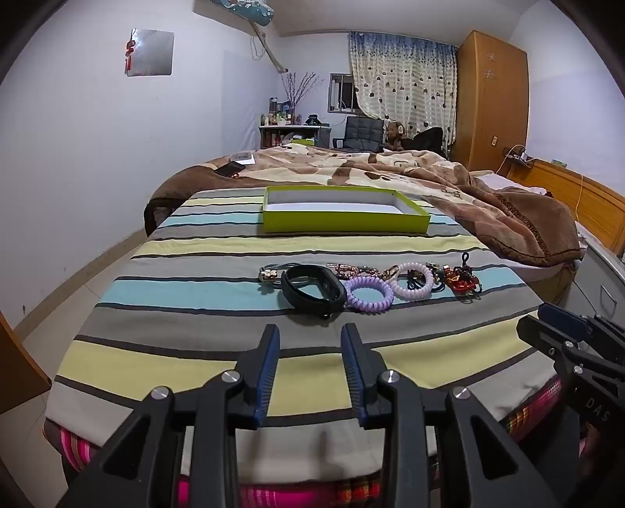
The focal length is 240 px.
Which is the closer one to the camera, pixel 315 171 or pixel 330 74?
pixel 315 171

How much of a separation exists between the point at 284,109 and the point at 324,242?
2.966 meters

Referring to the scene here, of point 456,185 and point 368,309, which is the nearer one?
point 368,309

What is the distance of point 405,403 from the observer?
62mm

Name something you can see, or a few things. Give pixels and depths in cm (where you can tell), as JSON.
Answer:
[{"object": "black wristband", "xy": [312, 288]}, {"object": "pale pink coil hair tie", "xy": [415, 280]}, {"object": "purple coil hair tie", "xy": [369, 297]}, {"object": "empty lime-green tray", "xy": [343, 222], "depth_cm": 35.4}, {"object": "red beaded charm", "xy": [460, 280], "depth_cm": 24.9}]

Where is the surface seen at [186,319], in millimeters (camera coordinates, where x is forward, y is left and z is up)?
(194, 110, -46)

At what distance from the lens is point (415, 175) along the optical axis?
3.673 feet

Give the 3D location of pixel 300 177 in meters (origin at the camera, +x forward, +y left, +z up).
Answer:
(0.927, 0.034, 0.371)

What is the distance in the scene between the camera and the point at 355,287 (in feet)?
0.805

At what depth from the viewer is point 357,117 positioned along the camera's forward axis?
7.618ft

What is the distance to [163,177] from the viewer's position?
1.423 m

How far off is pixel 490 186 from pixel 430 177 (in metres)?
0.562

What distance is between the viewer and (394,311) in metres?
0.219

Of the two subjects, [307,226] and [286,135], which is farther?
[286,135]

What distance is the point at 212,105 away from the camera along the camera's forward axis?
1617 mm

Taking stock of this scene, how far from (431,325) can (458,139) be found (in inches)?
102.45

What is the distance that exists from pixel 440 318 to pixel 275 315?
0.520 ft

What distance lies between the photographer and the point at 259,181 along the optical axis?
859mm
